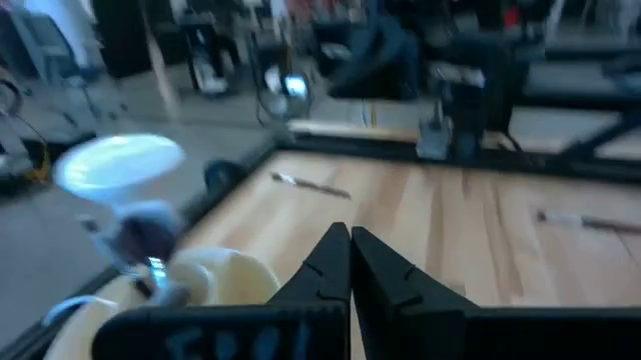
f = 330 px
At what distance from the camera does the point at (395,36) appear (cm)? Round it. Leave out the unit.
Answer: 27
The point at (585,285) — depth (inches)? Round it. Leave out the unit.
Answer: 13
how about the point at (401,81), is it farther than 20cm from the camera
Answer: yes
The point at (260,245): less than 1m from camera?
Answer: yes
